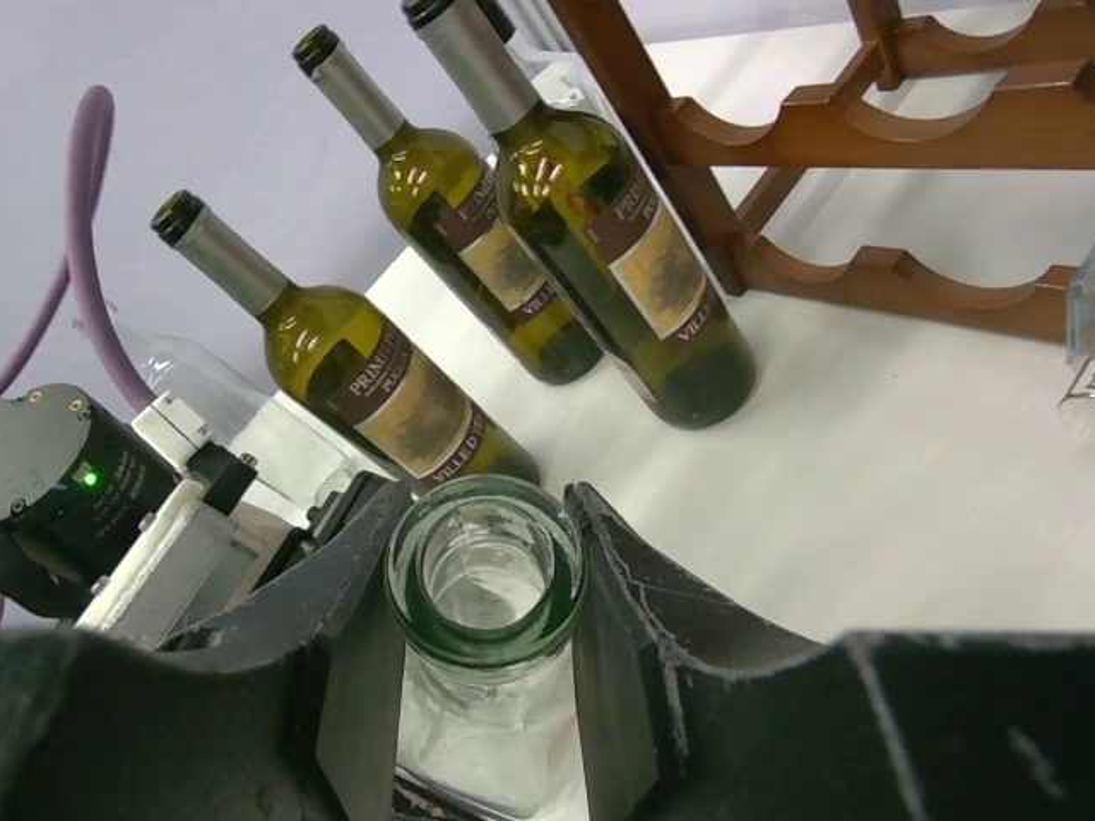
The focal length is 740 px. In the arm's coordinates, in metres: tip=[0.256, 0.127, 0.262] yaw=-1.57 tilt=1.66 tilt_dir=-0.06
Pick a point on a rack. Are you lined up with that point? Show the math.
Rack: pixel (1058, 118)
Spot straight below the gripper: below the image
Gap right in the image ≈ 0.173 m
Gap up in the image ≈ 0.171 m
Image right, in the arm's axes = (cos(yaw), sin(yaw)) = (cos(-1.57), sin(-1.57)) = (0.001, -1.000)
Image up, in the arm's axes = (-sin(yaw), cos(yaw)) = (1.000, 0.001)
Move = gap right × image right + gap up × image up = 0.173 × (0.001, -1.000) + 0.171 × (1.000, 0.001) = (0.171, -0.173) m
New position = tip + move = (0.256, 0.127) + (0.171, -0.173) = (0.427, -0.046) m
Distance to move = √(0.171² + (-0.173)²) = 0.243 m
Lined up (within 0.02 m)? 0.243 ≥ 0.02, so no
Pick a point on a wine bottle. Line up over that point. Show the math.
Wine bottle: pixel (348, 366)
Spot straight below the gripper: below the image
Gap right in the image ≈ -0.153 m
Gap up in the image ≈ 0.213 m
Image right, in the arm's axes = (cos(yaw), sin(yaw)) = (cos(-1.57), sin(-1.57)) = (0.001, -1.000)
Image up, in the arm's axes = (-sin(yaw), cos(yaw)) = (1.000, 0.001)
Move = gap right × image right + gap up × image up = -0.153 × (0.001, -1.000) + 0.213 × (1.000, 0.001) = (0.213, 0.153) m
New position = tip + move = (0.256, 0.127) + (0.213, 0.153) = (0.469, 0.280) m
Distance to move = √(0.213² + 0.153²) = 0.262 m
Already lined up (within 0.02 m)? 0.262 ≥ 0.02, so no
